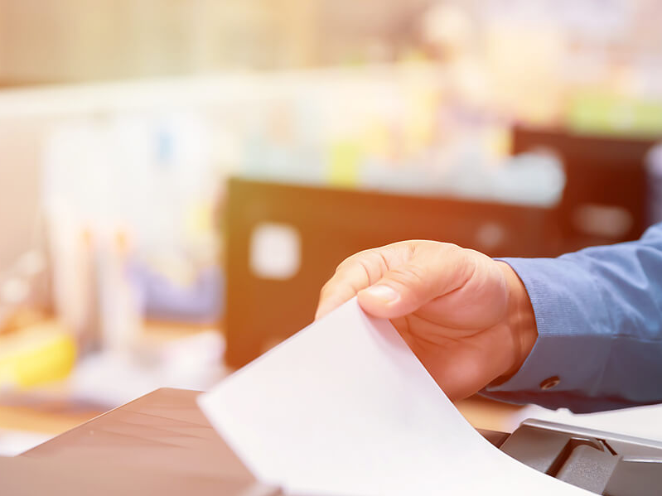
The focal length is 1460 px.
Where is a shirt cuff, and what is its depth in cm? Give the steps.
Pixel: (561, 330)
Opposite edges: (558, 397), (565, 257)
Size in the image = sqrt((565 - 558)^2 + (397 - 257)^2) = 140 px
True size: about 9.5 cm
Distance from the camera = focal length * true size / size in the image = 1460 * 9.5 / 140 = 99.1 cm
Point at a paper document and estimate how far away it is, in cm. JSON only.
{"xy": [384, 432], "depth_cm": 78.3}
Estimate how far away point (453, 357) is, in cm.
95.8
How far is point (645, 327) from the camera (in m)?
1.018
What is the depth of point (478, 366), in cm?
96.6
